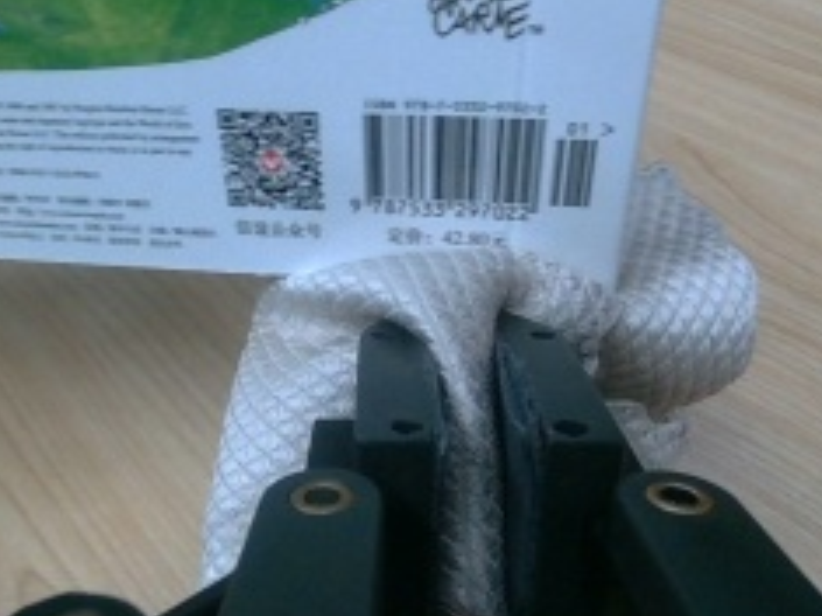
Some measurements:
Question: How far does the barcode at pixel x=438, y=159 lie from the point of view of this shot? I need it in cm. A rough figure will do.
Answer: 10

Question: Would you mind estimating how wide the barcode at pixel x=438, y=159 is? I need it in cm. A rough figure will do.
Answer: 1

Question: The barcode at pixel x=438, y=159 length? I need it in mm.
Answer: 23

